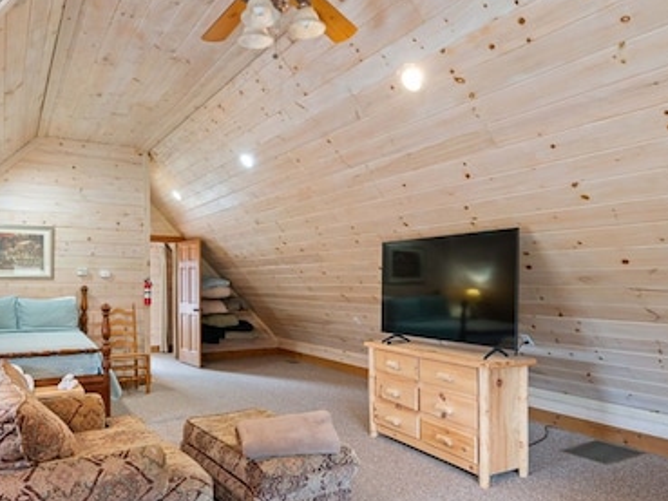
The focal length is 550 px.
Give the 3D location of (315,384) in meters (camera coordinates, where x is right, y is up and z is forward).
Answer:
(-0.23, -1.61, 6.55)

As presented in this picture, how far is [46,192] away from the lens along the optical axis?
6.07 metres

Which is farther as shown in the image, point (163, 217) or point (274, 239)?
point (163, 217)

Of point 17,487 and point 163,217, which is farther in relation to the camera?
point 163,217

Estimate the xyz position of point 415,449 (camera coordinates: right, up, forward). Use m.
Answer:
(0.60, -1.49, 4.11)

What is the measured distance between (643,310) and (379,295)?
2584 millimetres

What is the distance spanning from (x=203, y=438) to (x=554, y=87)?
2656 millimetres

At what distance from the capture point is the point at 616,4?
226 cm

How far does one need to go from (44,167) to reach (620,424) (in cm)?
614

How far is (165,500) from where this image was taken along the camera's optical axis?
2.27 m

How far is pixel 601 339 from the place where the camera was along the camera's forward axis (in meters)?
3.85

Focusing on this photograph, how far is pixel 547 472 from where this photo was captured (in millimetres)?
3671

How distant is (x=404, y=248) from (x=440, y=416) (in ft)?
4.29

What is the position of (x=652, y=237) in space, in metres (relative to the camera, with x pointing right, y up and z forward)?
(1.69, 0.06, 3.02)

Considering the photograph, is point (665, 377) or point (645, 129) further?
point (665, 377)

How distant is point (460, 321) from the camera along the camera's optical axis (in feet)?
12.9

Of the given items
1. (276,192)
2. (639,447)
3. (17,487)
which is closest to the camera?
(17,487)

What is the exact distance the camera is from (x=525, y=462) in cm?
362

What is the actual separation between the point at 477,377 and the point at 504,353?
33 cm

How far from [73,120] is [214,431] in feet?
12.1

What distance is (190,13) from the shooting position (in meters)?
3.07

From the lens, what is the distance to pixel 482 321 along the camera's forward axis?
12.4 ft

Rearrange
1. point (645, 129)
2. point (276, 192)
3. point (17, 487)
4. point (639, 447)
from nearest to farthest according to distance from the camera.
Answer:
1. point (17, 487)
2. point (645, 129)
3. point (639, 447)
4. point (276, 192)
